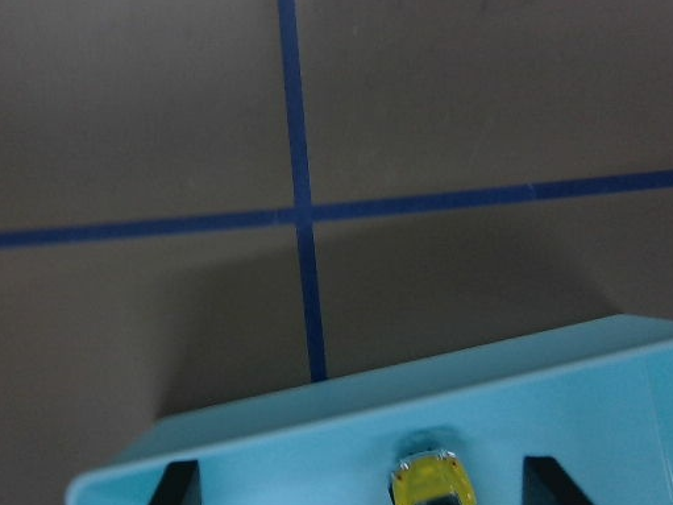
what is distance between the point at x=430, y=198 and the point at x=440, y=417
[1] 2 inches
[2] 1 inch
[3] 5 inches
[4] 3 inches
3
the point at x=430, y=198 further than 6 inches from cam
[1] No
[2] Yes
2
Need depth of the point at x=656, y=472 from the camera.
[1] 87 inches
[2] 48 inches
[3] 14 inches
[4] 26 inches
3
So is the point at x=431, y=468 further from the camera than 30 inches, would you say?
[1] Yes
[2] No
2
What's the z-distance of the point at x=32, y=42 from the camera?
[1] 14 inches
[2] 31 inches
1
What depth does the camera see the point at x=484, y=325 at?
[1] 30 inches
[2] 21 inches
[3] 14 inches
3
